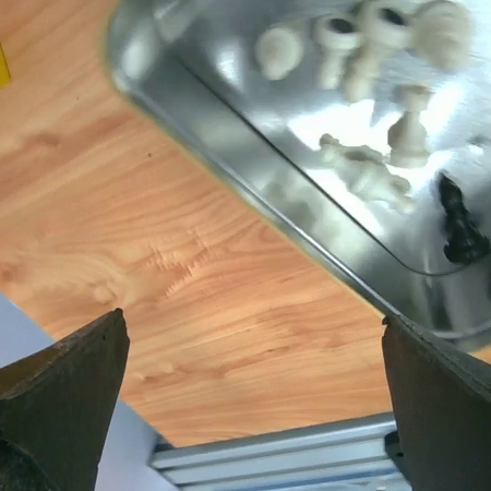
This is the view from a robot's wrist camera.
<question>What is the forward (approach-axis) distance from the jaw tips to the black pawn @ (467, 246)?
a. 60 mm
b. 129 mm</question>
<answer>a</answer>
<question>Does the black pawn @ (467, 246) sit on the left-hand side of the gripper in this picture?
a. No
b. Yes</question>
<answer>a</answer>
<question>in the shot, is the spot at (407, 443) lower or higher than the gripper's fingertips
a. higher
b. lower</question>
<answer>b</answer>
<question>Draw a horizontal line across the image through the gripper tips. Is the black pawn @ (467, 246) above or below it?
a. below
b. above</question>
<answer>b</answer>
